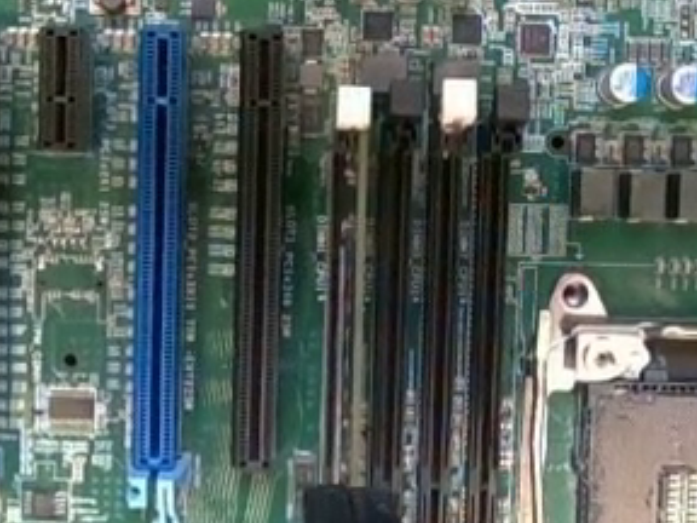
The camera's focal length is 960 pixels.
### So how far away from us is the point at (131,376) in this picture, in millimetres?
Roughly 202 millimetres.

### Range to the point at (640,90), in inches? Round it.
The camera is 8 inches from the point at (640,90).

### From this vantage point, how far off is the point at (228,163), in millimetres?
200 millimetres.

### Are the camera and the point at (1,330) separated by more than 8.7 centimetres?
Yes.

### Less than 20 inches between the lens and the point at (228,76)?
Yes.

